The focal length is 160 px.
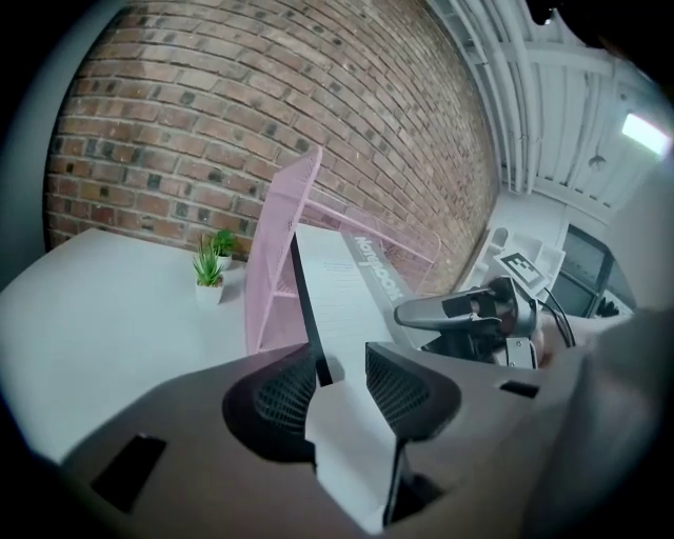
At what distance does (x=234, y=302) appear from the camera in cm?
29.4

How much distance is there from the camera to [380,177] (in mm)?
588

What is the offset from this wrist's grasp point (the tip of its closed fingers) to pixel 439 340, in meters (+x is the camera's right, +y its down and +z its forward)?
(0.088, 0.017, 0.019)

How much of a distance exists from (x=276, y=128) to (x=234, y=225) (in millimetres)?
303

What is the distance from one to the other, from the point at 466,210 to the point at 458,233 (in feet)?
0.729

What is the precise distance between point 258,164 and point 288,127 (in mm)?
137

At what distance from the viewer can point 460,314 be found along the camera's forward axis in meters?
0.120

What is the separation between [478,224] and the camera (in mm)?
1527

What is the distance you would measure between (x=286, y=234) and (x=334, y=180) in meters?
0.473

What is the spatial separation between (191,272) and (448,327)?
487 millimetres

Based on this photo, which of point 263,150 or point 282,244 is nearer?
point 282,244

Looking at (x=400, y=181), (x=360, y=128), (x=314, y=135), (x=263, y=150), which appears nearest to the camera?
(x=263, y=150)

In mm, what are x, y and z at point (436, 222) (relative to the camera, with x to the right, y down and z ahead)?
(660, -302, 958)

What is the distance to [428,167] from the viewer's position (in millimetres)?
692

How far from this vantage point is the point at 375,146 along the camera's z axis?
0.509 metres

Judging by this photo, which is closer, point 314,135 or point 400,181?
point 314,135

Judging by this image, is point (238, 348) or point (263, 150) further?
point (263, 150)

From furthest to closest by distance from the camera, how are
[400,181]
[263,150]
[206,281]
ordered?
[400,181]
[263,150]
[206,281]

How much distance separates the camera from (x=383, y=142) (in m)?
0.514

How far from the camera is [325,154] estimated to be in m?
0.445

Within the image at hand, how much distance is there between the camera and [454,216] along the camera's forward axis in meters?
1.074

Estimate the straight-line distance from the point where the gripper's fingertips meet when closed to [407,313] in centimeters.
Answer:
6.0

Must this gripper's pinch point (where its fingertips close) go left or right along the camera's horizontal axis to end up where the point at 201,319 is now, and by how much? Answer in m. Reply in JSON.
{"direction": "left", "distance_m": 0.247}

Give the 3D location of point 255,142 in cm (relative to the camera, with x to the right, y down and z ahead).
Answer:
(-22.6, -33.8, 33.5)

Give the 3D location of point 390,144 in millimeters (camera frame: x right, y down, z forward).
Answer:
(206, -495, 532)

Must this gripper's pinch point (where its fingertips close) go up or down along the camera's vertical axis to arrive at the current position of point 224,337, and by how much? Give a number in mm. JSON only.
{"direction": "down", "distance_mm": 63}

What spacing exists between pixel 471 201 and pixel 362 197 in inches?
50.91
